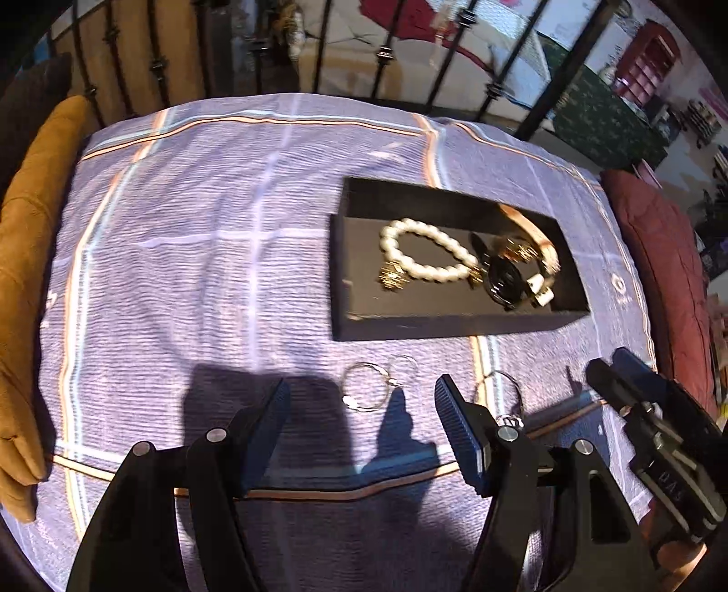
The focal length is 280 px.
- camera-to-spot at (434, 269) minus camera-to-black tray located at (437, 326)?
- around 3.7 centimetres
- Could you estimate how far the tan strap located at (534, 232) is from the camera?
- around 16.4 centimetres
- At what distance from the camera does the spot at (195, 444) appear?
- around 6.6 centimetres
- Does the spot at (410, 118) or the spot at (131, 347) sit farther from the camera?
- the spot at (410, 118)
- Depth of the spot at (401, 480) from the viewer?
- around 13.8 centimetres
